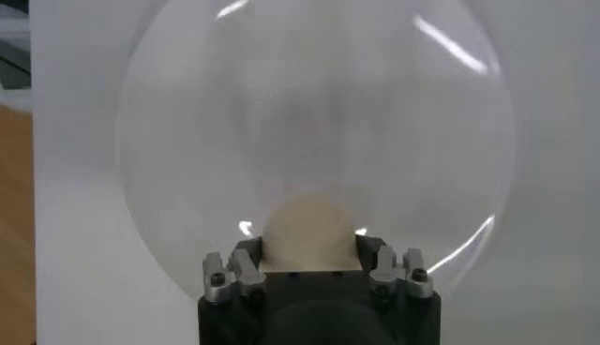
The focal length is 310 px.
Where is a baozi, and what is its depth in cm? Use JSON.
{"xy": [308, 230], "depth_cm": 23.0}
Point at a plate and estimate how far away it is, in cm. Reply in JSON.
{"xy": [319, 112], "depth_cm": 26.6}
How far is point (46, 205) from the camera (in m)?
0.260
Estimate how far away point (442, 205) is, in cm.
27.0
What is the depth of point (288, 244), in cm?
22.7
